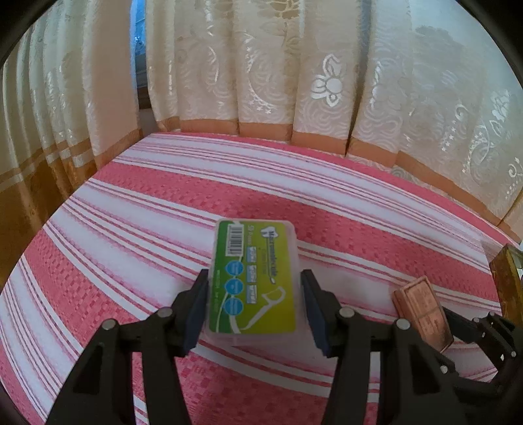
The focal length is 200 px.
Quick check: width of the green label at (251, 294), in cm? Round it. Around 4cm, I'd say.
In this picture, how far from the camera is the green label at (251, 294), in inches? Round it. Approximately 4in.
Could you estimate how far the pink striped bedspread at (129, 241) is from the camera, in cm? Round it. Maybe 17cm.
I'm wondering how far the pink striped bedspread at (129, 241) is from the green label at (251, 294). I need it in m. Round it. Around 0.14m, point to point.
